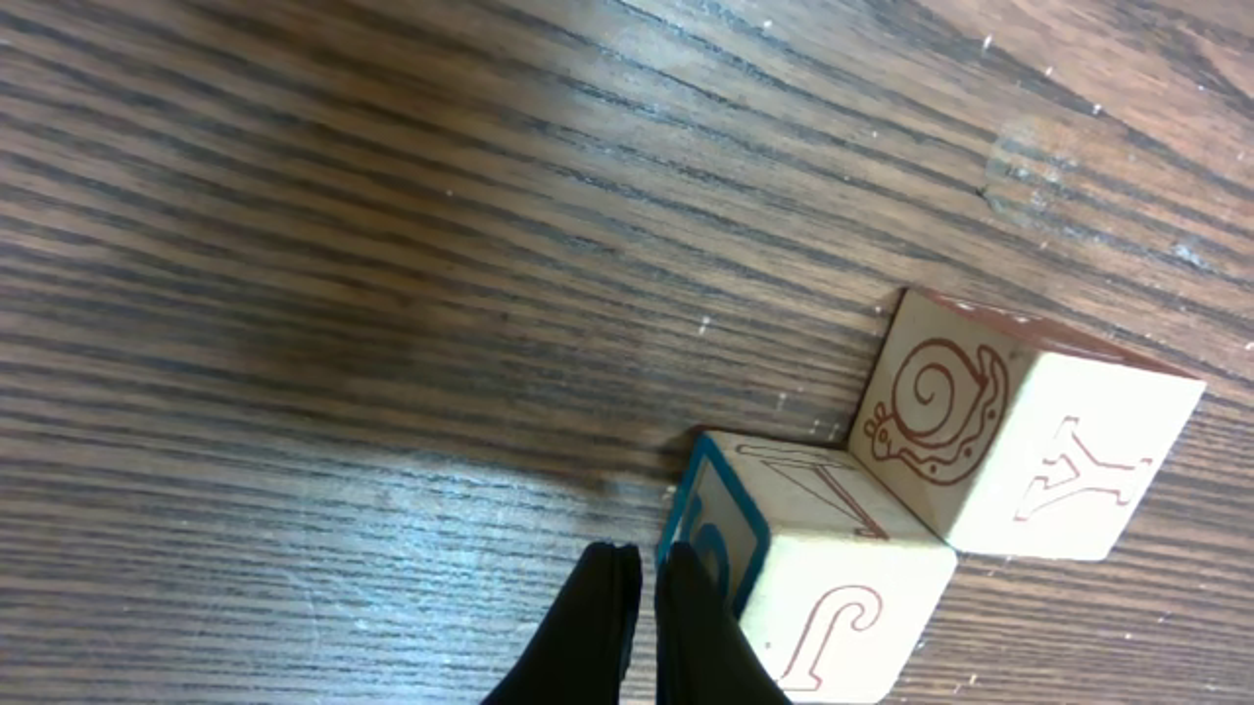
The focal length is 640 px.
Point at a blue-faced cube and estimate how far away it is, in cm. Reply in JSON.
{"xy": [806, 576], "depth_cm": 8.2}
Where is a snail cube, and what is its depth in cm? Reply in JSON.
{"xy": [982, 441], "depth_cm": 8.6}
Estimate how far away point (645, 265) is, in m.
0.095
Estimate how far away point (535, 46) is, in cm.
8.2
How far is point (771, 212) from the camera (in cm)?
9.6
